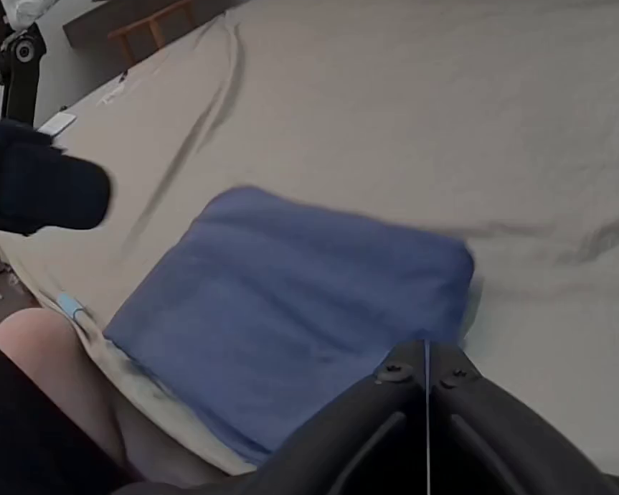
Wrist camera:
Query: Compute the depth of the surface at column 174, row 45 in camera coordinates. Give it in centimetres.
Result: I'd say 120.1 centimetres.
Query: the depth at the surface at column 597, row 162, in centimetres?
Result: 27.4 centimetres or so.
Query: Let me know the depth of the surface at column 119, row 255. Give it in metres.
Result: Approximately 0.419 metres.
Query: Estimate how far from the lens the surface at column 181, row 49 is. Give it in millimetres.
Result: Close to 1093 millimetres.
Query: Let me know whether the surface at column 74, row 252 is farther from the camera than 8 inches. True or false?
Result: true
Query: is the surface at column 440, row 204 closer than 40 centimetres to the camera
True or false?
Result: true
